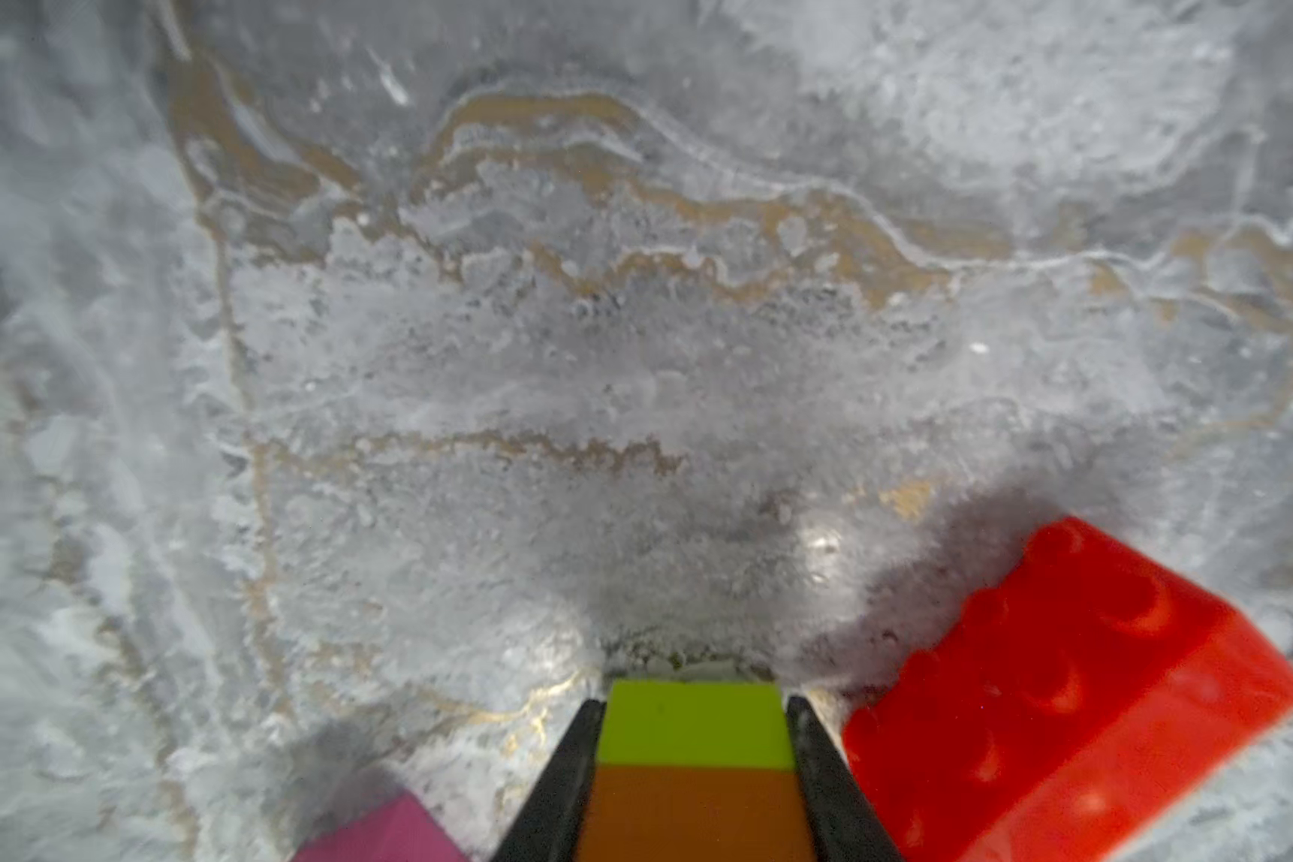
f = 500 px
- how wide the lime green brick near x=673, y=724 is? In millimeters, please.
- approximately 13mm
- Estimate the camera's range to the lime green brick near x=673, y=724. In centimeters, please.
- approximately 8.3cm
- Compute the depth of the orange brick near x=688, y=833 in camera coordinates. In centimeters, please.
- approximately 6.8cm
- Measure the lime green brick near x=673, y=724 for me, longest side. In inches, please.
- approximately 1.2in
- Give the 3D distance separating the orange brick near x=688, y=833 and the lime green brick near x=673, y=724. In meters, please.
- approximately 0.016m
